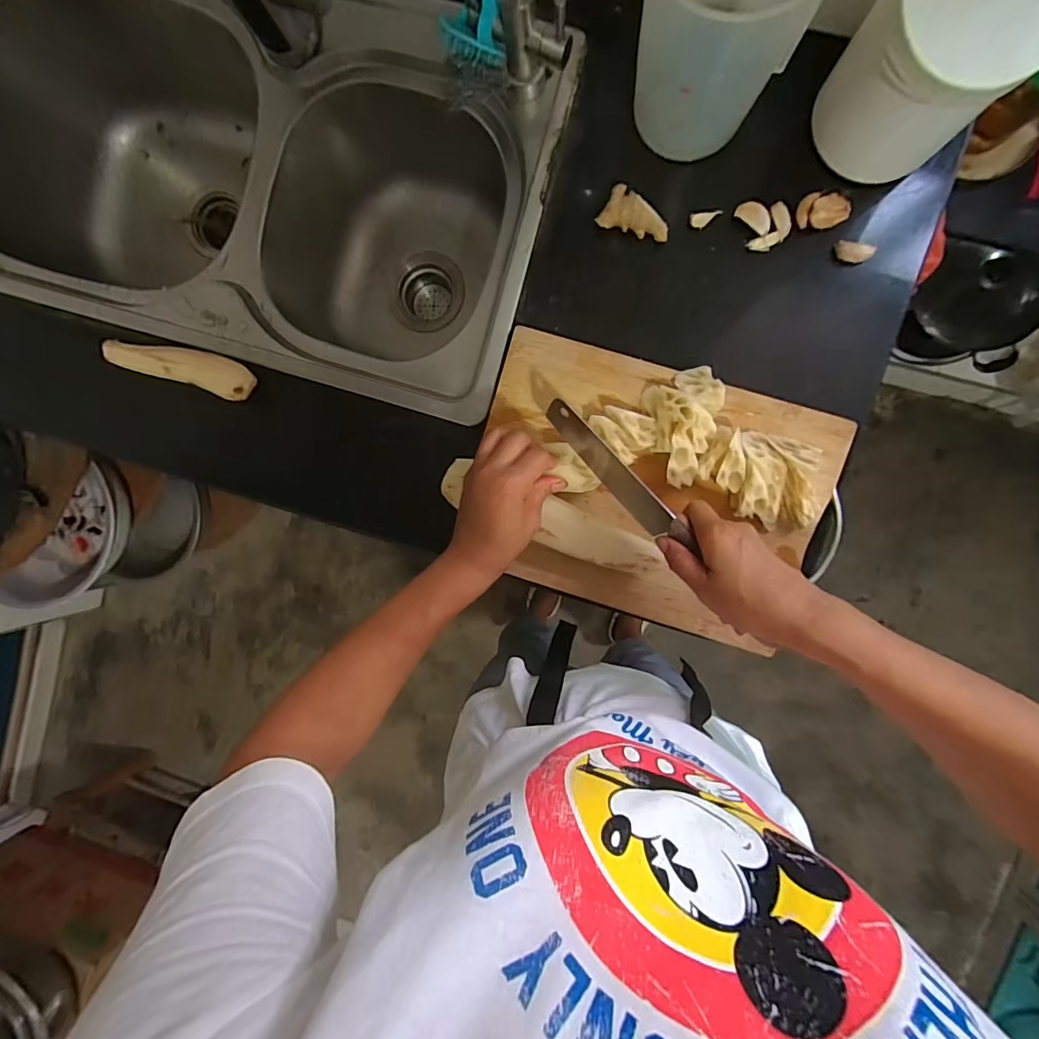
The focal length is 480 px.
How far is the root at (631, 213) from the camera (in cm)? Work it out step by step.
Edge pixels: (606, 203), (668, 238)
Physical size ≈ 6.7 cm
Size in pixels = √((668 − 606)² + (238 − 203)²) = 71 px
Depth = focal length × physical size / size in pixels = 480 × 6.7 / 71 = 45.3 cm
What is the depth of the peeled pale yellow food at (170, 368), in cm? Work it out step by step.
Edge pixels: (103, 342), (255, 388)
Physical size ≈ 16.6 cm
Size in pixels = √((255 − 103)² + (388 − 342)²) = 159 px
Depth = focal length × physical size / size in pixels = 480 × 16.6 / 159 = 50.1 cm
